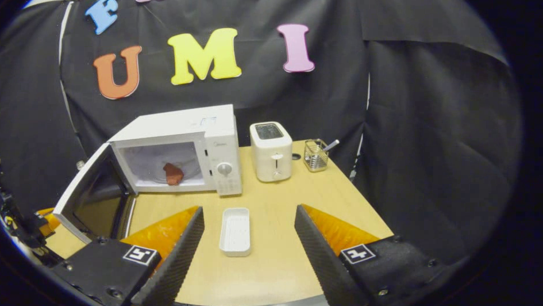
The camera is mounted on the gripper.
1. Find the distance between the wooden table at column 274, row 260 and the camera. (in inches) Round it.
14 in
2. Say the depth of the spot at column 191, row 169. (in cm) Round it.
62 cm
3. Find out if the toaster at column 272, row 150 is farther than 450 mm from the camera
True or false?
True
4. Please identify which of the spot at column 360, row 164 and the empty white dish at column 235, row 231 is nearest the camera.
The empty white dish at column 235, row 231
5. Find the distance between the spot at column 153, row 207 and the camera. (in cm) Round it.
49 cm
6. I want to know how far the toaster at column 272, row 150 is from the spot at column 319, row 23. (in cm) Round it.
82 cm
